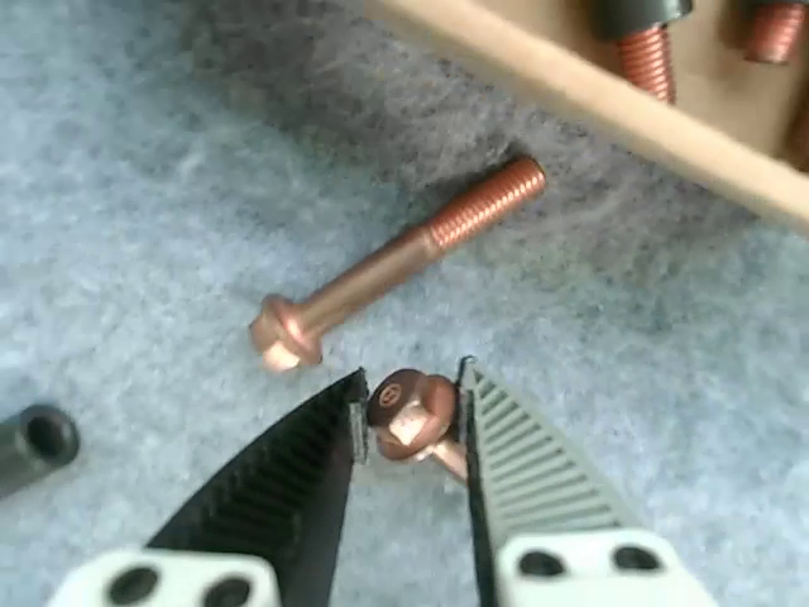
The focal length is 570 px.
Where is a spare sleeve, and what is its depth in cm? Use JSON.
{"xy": [32, 443], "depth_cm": 13.7}
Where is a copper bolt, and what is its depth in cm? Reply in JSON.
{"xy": [407, 416], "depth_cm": 11.1}
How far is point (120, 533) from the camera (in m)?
0.163
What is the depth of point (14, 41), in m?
0.116
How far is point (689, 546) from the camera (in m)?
0.169
